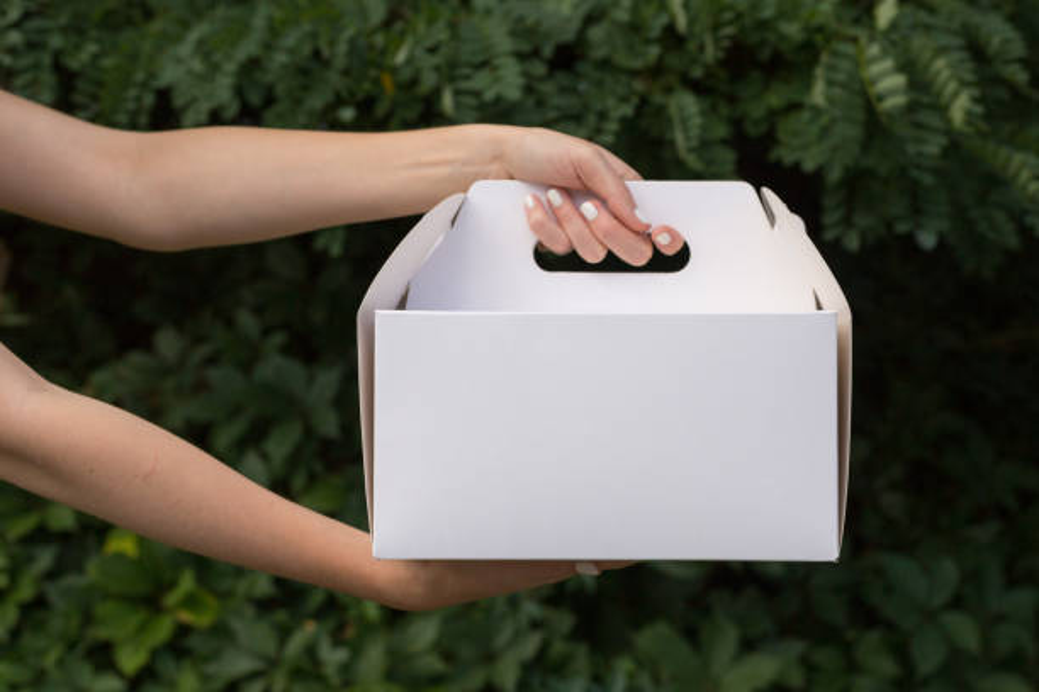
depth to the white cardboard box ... 83.4 cm
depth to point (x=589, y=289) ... 102.0 cm
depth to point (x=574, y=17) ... 123.8 cm
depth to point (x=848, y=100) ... 118.9 cm
